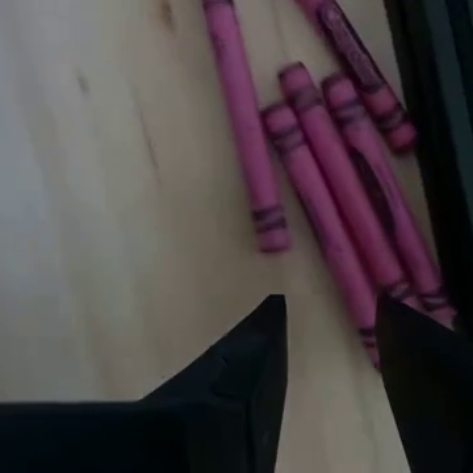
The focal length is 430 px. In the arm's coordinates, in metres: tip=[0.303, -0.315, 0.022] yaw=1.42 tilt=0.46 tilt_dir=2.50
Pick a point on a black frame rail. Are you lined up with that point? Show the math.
Black frame rail: at (447, 197)
Spot straight below the gripper: (314, 302)
Gap right in the image: about 0.037 m
Gap up in the image: about 0.032 m
Image right, in the arm's axes = (cos(yaw), sin(yaw)) = (cos(1.42), sin(1.42)) = (0.150, 0.989)
Image up, in the arm's axes = (-sin(yaw), cos(yaw)) = (-0.989, 0.150)
Move = gap right * image right + gap up * image up = 0.037 * (0.150, 0.989) + 0.032 * (-0.989, 0.150) = (-0.026, 0.041) m
New position = tip + move = (0.303, -0.315) + (-0.026, 0.041) = (0.277, -0.274) m
Distance to move = sqrt((-0.026)^2 + 0.041^2) = 0.049 m
Lined up (within 0.02 m)? 0.049 >= 0.02, so no
